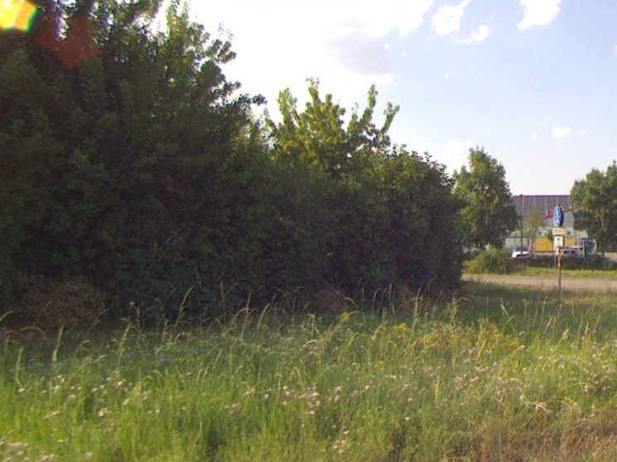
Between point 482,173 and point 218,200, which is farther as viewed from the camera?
point 482,173

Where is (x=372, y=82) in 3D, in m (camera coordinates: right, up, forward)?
(1.74, 3.81, 21.83)

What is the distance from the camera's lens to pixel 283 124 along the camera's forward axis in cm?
2076

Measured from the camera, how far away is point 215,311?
48.2 feet

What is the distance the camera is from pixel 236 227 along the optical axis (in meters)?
15.0

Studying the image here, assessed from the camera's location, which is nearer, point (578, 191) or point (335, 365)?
point (335, 365)

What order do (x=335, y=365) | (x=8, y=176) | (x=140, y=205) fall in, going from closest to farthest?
(x=335, y=365), (x=8, y=176), (x=140, y=205)

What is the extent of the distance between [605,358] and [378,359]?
7.47ft

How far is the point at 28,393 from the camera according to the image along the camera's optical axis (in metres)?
6.27

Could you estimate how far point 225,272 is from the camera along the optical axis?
15.1 m

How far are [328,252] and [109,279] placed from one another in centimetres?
550

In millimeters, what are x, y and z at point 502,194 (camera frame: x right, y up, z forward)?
(15631, 2870, 64477)

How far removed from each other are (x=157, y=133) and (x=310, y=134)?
931cm

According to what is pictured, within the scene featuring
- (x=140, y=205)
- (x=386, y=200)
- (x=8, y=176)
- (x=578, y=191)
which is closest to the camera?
(x=8, y=176)

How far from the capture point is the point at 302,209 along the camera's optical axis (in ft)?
54.6

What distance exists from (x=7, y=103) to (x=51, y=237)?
7.56ft

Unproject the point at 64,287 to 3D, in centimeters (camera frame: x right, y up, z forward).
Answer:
(-381, -88, 1374)

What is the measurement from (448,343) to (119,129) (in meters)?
8.46

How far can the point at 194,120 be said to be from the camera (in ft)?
46.3

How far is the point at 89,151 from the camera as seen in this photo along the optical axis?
542 inches

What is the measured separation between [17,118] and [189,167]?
272 cm

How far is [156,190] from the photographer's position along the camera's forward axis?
46.1ft

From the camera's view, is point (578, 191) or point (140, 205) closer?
point (140, 205)
